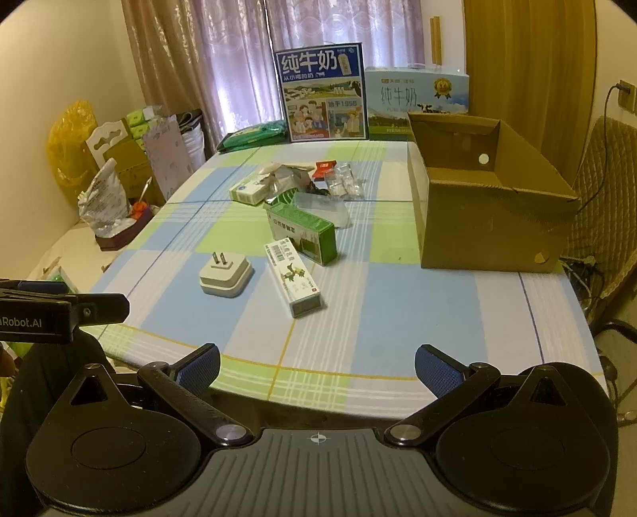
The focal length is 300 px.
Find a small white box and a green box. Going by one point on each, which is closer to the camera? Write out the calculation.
Small white box: pixel (301, 295), depth ~ 34.2 cm
Green box: pixel (313, 236), depth ~ 39.0 cm
Compare the depths: 34.2 < 39.0
Closer: small white box
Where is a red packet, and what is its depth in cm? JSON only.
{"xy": [323, 168], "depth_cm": 60.7}
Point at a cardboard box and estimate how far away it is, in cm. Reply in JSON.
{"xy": [492, 205], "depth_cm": 29.8}
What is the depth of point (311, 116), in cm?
73.3
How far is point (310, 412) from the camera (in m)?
0.270
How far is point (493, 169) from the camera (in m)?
0.560
